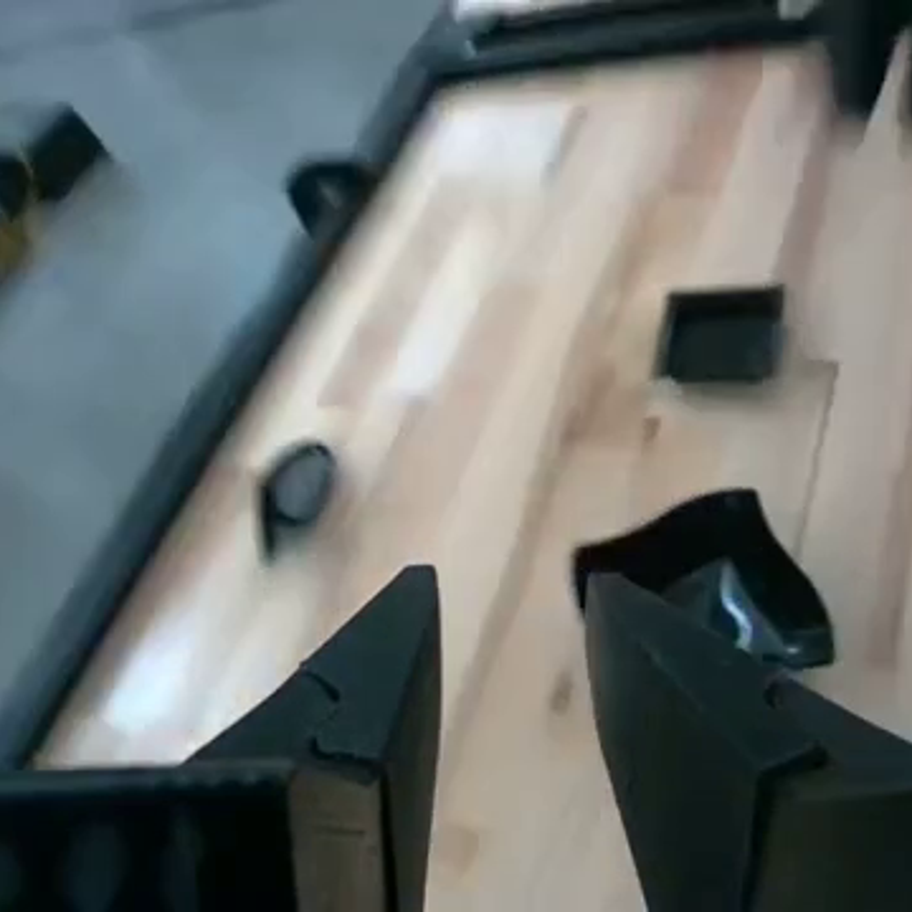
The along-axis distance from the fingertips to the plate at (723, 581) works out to 8 in.
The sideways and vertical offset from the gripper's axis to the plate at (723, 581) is 4 in right and 4 in down.
